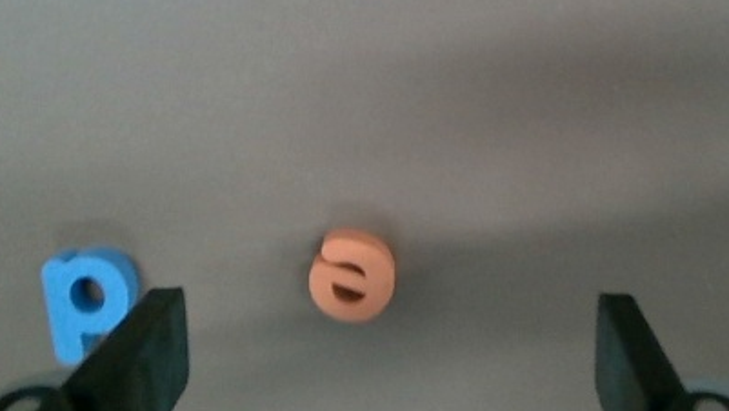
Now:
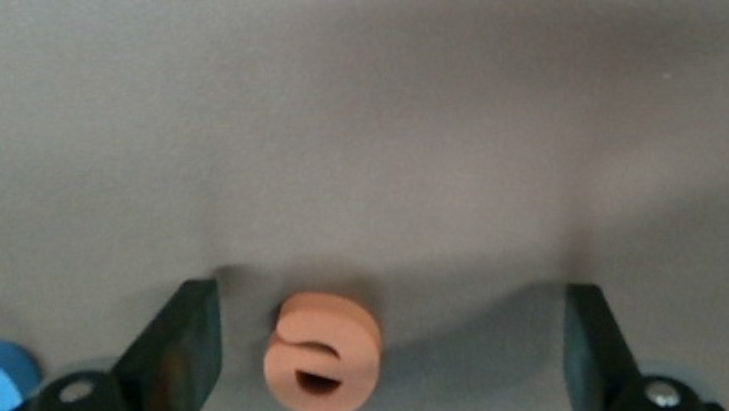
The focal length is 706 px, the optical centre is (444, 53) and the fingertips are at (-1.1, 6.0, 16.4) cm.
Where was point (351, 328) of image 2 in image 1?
[375, 255]
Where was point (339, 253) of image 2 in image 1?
[370, 201]
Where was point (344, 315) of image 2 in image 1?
[371, 245]
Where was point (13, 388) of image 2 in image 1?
[123, 283]
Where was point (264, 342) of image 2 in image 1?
[310, 262]
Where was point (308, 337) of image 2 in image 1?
[343, 259]
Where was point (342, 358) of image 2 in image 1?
[367, 277]
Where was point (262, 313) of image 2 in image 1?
[310, 241]
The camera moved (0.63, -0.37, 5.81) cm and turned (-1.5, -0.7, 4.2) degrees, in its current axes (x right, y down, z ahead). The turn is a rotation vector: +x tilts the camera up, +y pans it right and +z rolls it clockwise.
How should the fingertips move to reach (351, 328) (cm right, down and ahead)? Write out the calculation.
In image 1: (375, 255)
Lens distortion: small
With the camera's turn undone = (375, 255) rotated by (1.5, 0.7, -4.2) degrees = (398, 239)
Disparity in y = 239 − 328 = -89 px
Pixels from centre = 239 − 53 = 186 px
Depth = (focal length × move down − pixels from centre × move ahead) ÷ disparity = (706 × (-0.37) − 186 × 5.81) ÷ (-89) = (-261.22 − 1080.66) ÷ (-89) = -1341.88 ÷ (-89) = 15.1 cm
Right of the camera = (x − centre x) × depth ÷ focal length = (351 − 444) × 15.1 ÷ 706 = -2.0 cm
Down from the camera = (y − centre y) × depth ÷ focal length = (328 − 53) × 15.1 ÷ 706 = 5.9 cm
From the fingertips = (right, down, depth) − fingertips = (-2.0, 5.9, 15.1) − (-1.1, 6.0, 16.4) = (-0.9, -0.1, -1.3) cm
Would closing now pinch that exact spot? yes
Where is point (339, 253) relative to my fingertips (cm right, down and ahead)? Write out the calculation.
In image 1: (370, 201)
Lens distortion: small
With the camera's turn undone = (370, 201) rotated by (1.5, 0.7, -4.2) degrees = (389, 186)
Disparity in y = 186 − 253 = -67 px
Pixels from centre = 186 − 53 = 133 px
Depth = (focal length × move down − pixels from centre × move ahead) ÷ disparity = (706 × (-0.37) − 133 × 5.81) ÷ (-67) = (-261.22 − 772.73) ÷ (-67) = -1033.95 ÷ (-67) = 15.4 cm
Right of the camera = (x − centre x) × depth ÷ focal length = (339 − 444) × 15.4 ÷ 706 = -2.3 cm
Down from the camera = (y − centre y) × depth ÷ focal length = (253 − 53) × 15.4 ÷ 706 = 4.4 cm
From the fingertips = (right, down, depth) − fingertips = (-2.3, 4.4, 15.4) − (-1.1, 6.0, 16.4) = (-1.2, -1.6, -1.0) cm
Would closing now pinch that exact spot? maybe
